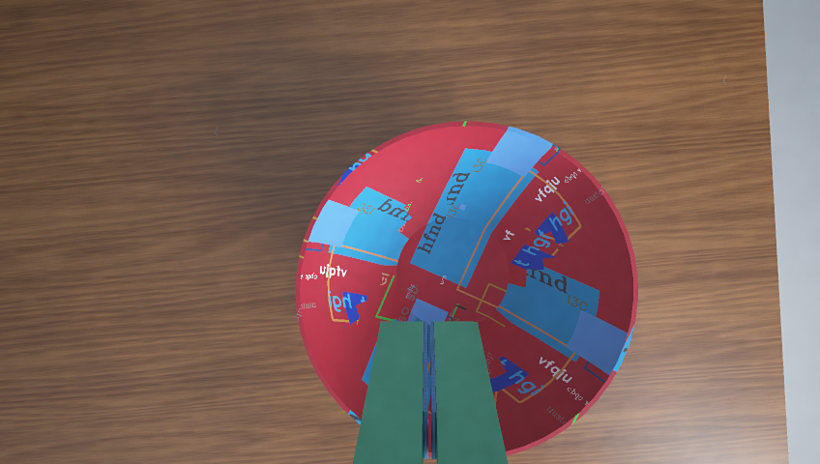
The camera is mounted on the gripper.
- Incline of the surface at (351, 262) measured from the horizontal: 53 degrees
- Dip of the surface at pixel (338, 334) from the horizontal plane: 58 degrees
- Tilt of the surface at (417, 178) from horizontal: 53 degrees
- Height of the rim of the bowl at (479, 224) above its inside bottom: 62 mm
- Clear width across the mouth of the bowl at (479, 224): 160 mm
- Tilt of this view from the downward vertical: 3 degrees
